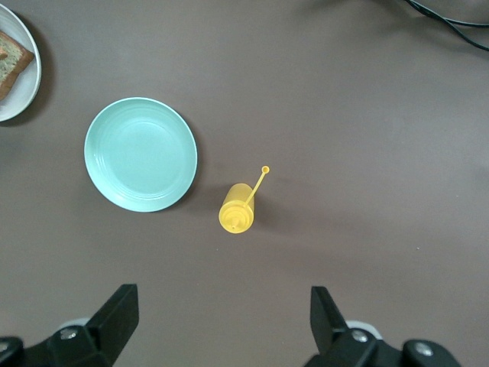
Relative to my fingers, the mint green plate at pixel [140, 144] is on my left.
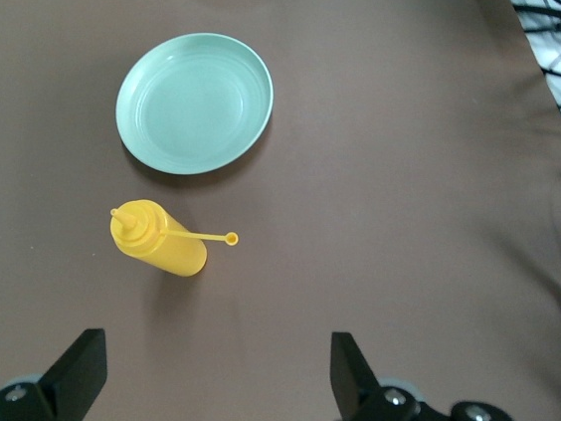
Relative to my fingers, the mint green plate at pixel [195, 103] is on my left.
